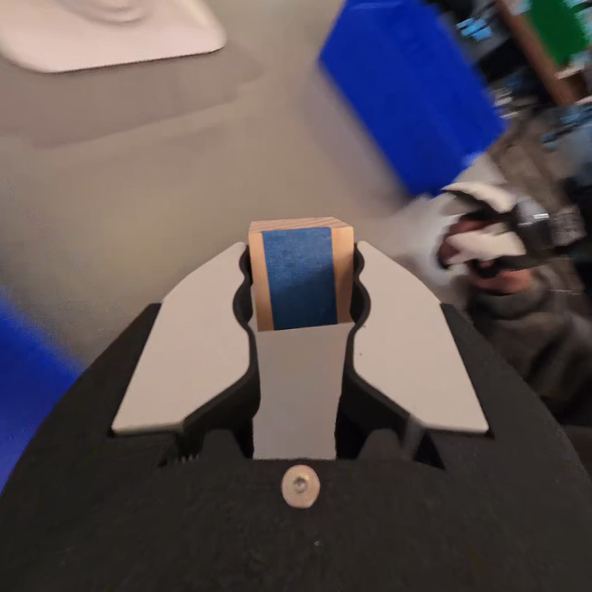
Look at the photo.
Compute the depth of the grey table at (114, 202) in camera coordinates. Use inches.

Around 10.6 in.

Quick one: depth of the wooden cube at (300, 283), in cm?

11.7 cm or so.

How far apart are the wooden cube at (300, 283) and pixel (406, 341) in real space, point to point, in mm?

48 mm

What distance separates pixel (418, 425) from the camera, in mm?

Depth: 63 mm.

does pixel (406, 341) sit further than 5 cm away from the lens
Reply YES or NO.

YES

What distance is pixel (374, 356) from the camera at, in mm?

The camera is 76 mm from pixel (374, 356).

